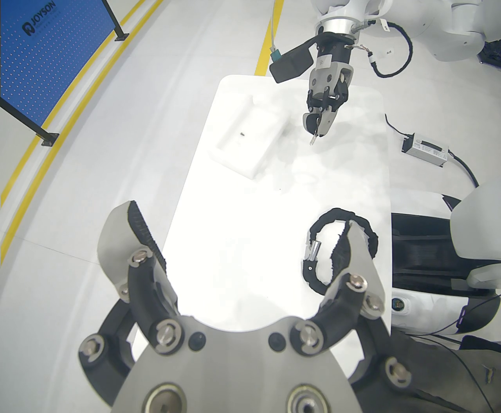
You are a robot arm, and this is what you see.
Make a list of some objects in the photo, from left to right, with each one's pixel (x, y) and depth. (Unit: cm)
1. white foam block: [254, 130], 60.4 cm
2. silver power adapter: [435, 152], 115.0 cm

